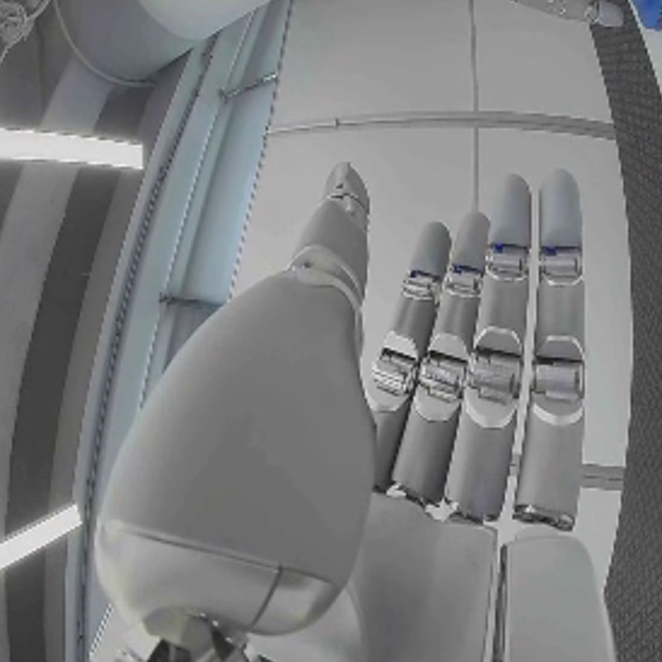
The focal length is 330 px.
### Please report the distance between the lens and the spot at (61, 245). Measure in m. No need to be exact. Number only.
1.33

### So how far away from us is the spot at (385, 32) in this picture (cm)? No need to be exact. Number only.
97

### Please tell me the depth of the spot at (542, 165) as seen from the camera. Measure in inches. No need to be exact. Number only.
29

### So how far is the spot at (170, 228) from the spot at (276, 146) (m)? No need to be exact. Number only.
0.83

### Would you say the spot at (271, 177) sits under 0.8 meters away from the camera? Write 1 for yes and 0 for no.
0

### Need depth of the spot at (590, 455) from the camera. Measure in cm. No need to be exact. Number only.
63

